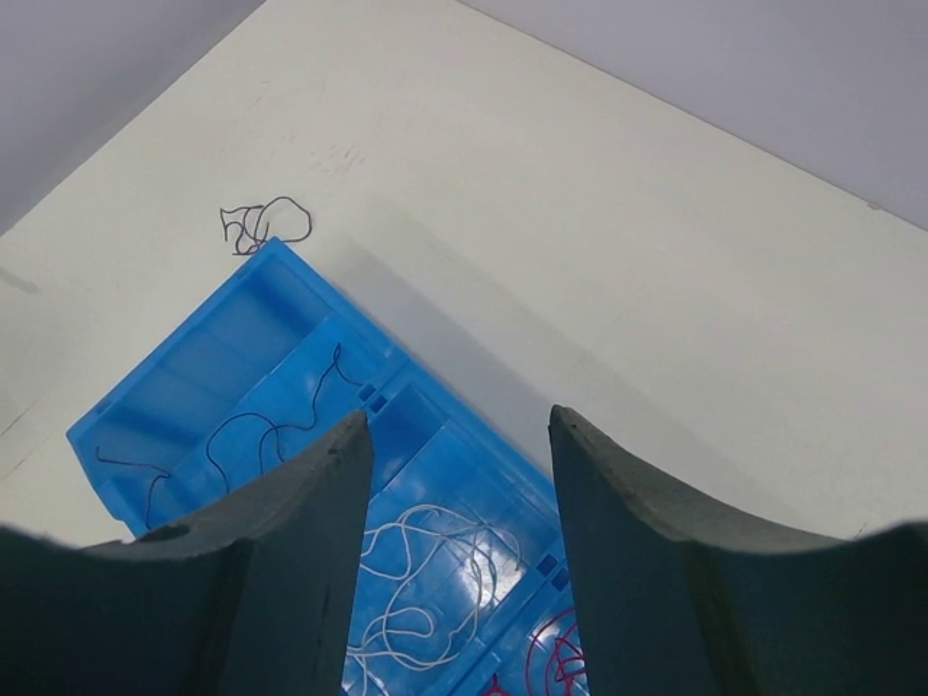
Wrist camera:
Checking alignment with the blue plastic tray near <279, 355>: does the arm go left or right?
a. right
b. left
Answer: b
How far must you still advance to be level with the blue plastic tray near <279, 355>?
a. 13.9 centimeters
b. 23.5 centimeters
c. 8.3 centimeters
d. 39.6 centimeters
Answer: b
